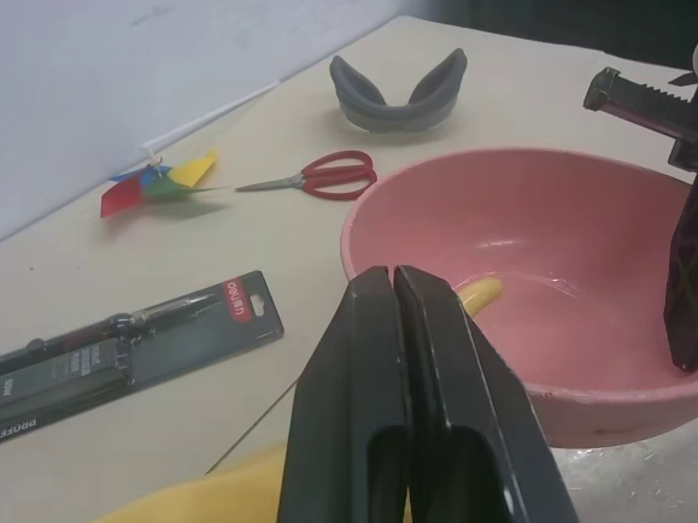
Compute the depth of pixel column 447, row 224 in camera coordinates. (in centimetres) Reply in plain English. I'd estimate 22.1 centimetres.
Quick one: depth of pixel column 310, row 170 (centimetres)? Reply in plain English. That's 47.8 centimetres.
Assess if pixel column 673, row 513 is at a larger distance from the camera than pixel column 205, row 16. No
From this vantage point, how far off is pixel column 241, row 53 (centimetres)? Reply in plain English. The depth is 64.1 centimetres.
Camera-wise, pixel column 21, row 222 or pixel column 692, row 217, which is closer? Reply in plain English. Pretty sure it's pixel column 692, row 217.
